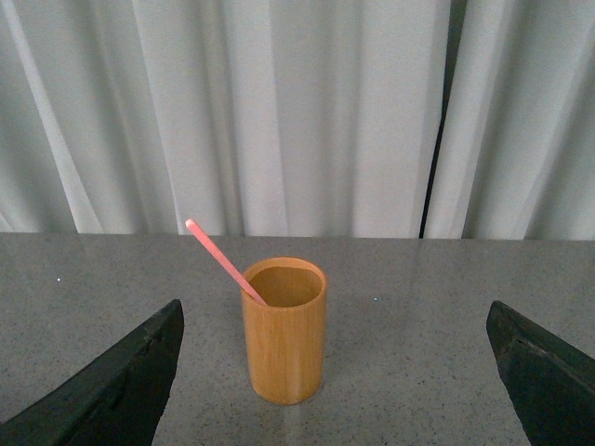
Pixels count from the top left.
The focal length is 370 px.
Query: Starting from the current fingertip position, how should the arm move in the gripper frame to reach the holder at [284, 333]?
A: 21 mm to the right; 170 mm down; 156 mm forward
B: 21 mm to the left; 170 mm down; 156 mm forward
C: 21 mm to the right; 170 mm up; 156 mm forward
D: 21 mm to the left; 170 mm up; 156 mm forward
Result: B: 21 mm to the left; 170 mm down; 156 mm forward
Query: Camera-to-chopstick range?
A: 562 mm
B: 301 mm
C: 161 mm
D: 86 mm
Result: B: 301 mm
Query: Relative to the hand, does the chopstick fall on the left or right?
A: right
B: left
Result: B: left
